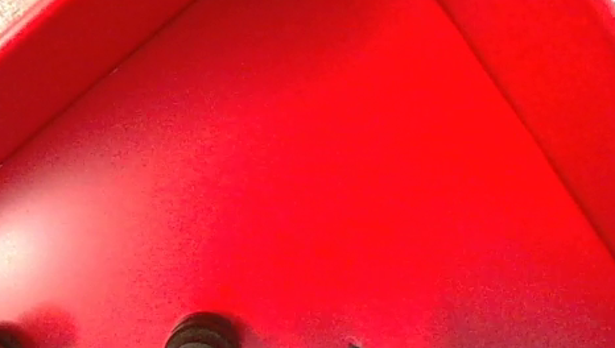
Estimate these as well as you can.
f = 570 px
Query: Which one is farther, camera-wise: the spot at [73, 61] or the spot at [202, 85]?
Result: The spot at [202, 85]
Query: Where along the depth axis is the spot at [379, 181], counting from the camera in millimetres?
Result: Roughly 116 millimetres
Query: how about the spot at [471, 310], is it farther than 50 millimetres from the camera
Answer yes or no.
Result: Yes
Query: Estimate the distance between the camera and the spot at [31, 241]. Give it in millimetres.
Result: Roughly 116 millimetres
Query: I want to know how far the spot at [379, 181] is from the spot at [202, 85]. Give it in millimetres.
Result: Roughly 40 millimetres
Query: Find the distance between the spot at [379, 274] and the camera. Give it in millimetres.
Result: Roughly 120 millimetres
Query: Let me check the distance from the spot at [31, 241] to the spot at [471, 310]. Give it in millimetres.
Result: Roughly 95 millimetres
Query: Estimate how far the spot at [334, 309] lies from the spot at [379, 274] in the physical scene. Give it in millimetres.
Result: Roughly 12 millimetres
